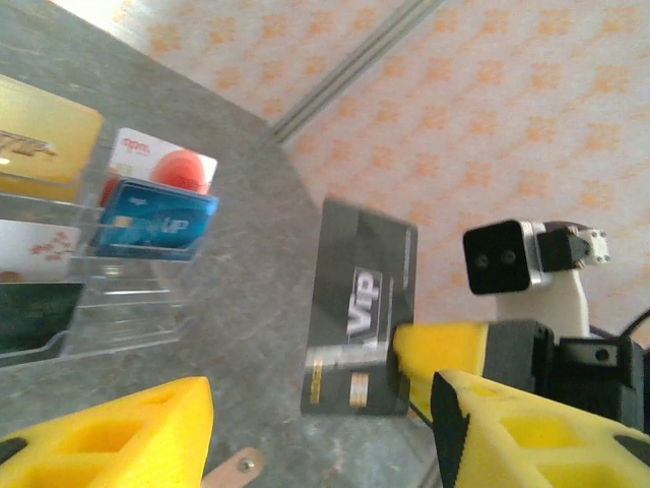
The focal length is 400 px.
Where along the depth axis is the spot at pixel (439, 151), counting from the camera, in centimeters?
Maybe 75.5 centimeters.
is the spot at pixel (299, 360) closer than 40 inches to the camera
Yes.
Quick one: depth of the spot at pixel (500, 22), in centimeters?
About 71.6 centimeters from the camera.
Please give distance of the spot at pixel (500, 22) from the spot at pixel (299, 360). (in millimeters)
Estimated: 688 millimeters.
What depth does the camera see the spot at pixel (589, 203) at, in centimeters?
Its depth is about 63.0 centimeters.
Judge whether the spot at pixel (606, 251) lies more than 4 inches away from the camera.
Yes.
